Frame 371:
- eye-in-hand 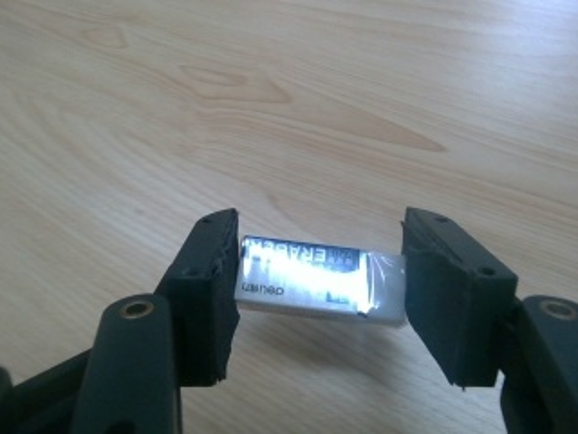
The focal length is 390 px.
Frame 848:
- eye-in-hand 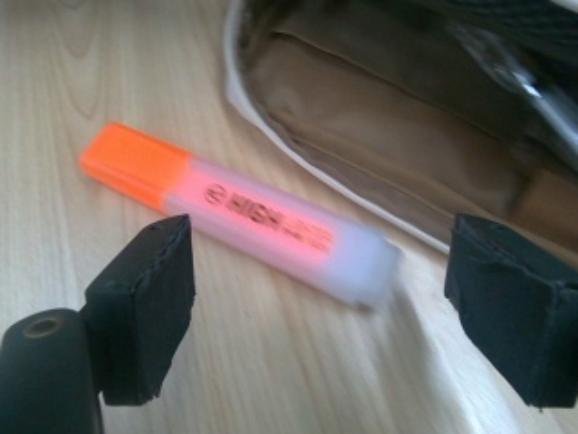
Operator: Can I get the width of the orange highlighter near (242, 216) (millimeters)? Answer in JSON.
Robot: {"value_mm": 22}
